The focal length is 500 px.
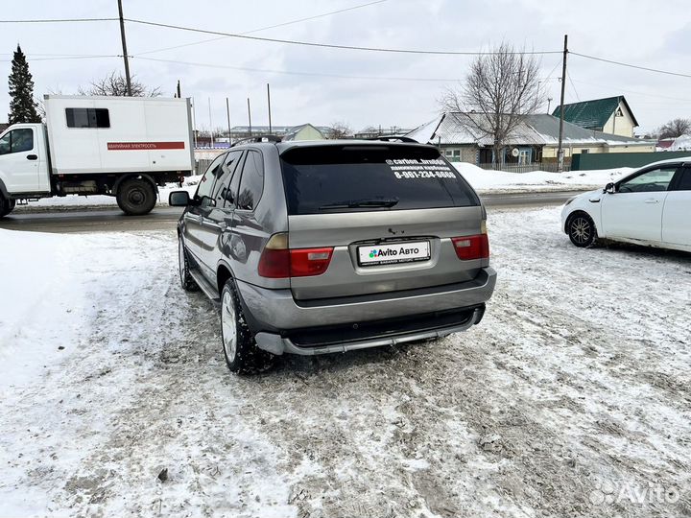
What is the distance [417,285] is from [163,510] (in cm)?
204

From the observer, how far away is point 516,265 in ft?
24.3

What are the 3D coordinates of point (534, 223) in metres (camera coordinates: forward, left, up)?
(11.50, -4.38, 0.81)

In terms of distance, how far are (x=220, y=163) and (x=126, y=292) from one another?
2.19 metres

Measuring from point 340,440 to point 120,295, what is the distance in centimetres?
400

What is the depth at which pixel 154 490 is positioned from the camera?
8.24ft

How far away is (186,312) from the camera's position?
5379 mm

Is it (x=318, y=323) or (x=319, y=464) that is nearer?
(x=319, y=464)

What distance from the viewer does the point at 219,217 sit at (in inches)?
170

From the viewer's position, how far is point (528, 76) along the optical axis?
42125mm

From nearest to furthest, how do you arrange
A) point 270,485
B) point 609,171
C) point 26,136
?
1. point 270,485
2. point 26,136
3. point 609,171

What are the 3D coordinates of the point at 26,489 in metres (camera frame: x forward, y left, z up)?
(2.51, 1.62, -1.17)

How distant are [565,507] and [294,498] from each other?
1.31m

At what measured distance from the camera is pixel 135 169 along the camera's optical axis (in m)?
14.7

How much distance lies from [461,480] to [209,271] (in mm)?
2928

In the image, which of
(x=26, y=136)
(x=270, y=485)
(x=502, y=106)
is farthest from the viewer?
(x=502, y=106)

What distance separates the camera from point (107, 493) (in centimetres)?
249

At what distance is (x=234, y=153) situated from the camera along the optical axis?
4.59m

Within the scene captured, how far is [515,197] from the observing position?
20156mm

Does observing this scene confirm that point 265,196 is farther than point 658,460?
Yes

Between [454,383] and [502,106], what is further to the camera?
[502,106]

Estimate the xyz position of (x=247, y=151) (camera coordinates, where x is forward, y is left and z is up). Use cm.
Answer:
(418, 83, 91)

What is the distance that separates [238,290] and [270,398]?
81cm
